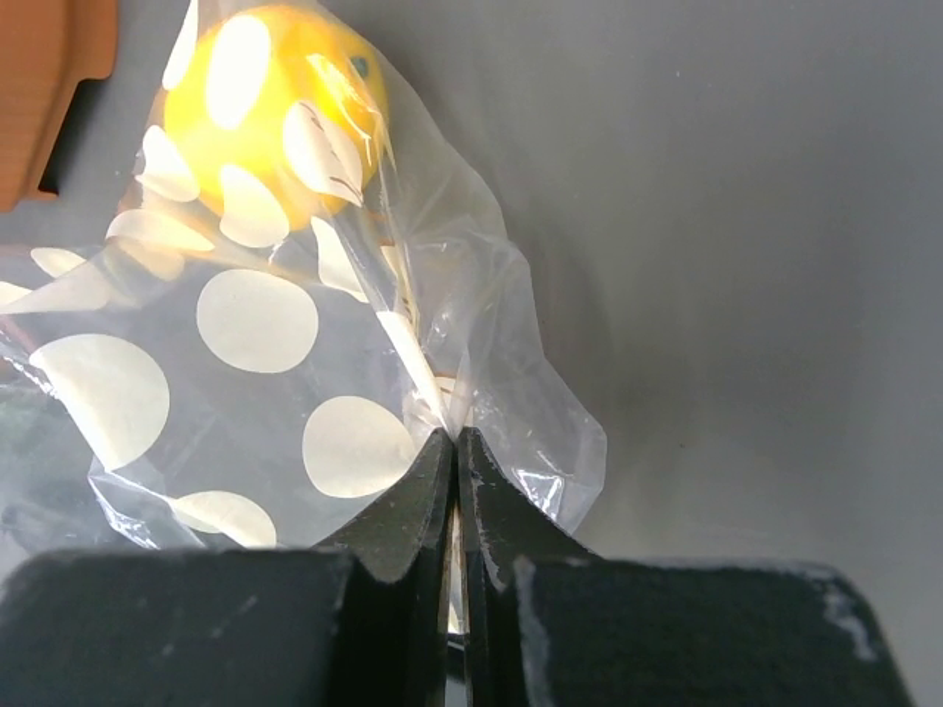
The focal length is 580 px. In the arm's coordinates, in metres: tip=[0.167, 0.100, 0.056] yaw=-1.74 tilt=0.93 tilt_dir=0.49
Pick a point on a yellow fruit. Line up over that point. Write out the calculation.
Yellow fruit: at (276, 106)
Going straight down, the gripper lands at: (505, 418)
Error right in the image ≈ -0.052 m
Error up in the image ≈ 0.084 m
Image right, in the arm's axes = (cos(yaw), sin(yaw)) = (cos(-1.74), sin(-1.74)) = (-0.168, -0.986)
Image up, in the arm's axes = (-sin(yaw), cos(yaw)) = (0.986, -0.168)
Move = error right × image right + error up × image up = -0.052 × (-0.168, -0.986) + 0.084 × (0.986, -0.168) = (0.092, 0.037) m
New position = tip + move = (0.167, 0.100) + (0.092, 0.037) = (0.259, 0.137) m
Distance to move = √(0.092² + 0.037²) = 0.099 m
Already lined up (within 0.02 m)? 0.099 ≥ 0.02, so no
